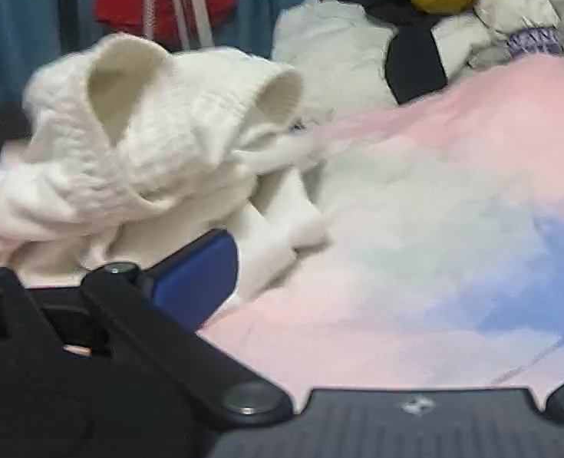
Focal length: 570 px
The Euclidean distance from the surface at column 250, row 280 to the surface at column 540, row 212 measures 8.5 inches.
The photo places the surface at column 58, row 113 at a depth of 12.8 inches.
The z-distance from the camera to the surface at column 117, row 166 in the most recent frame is 12.9 inches.
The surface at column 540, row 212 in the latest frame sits 15.4 inches from the camera.
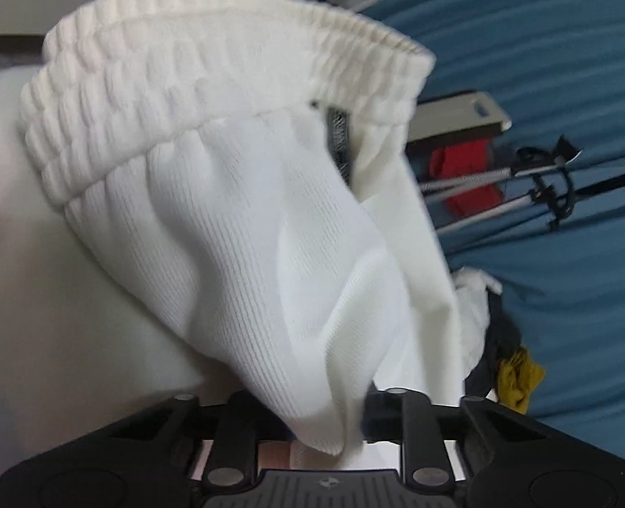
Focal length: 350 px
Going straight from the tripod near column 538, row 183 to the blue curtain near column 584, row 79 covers 23.5 inches.
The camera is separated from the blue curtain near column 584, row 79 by 40.3 inches.
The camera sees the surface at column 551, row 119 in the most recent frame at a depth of 44.6 inches.
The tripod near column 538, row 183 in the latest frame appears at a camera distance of 40.5 inches.
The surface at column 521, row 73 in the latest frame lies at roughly 44.9 inches from the camera.
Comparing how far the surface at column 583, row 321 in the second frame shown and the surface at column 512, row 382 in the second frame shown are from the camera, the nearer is the surface at column 512, row 382 in the second frame shown.
